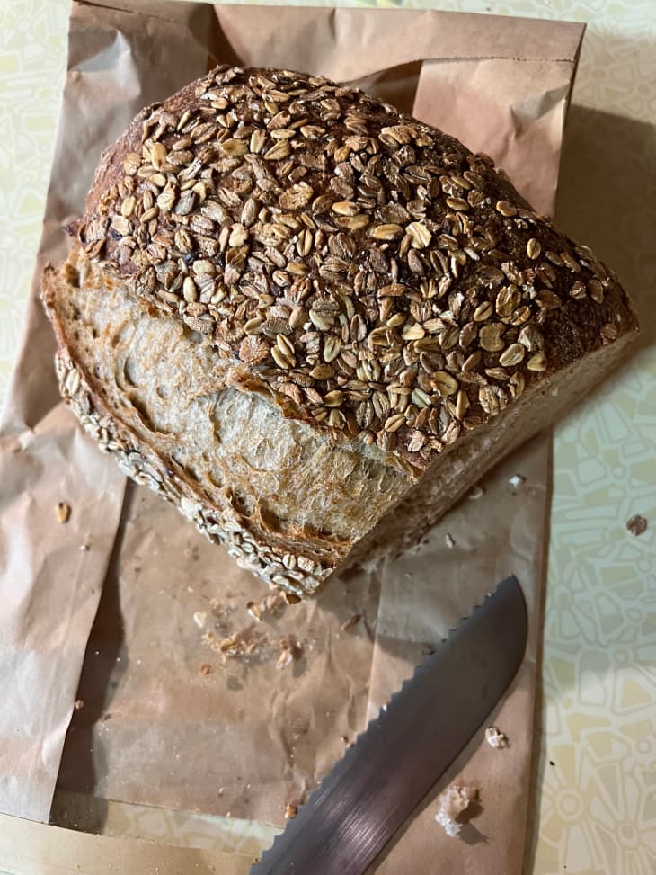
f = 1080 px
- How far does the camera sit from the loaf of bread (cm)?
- 32.5 cm
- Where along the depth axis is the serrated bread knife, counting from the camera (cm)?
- 37.6 cm
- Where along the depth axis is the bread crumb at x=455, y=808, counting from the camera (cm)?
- 37.5 cm
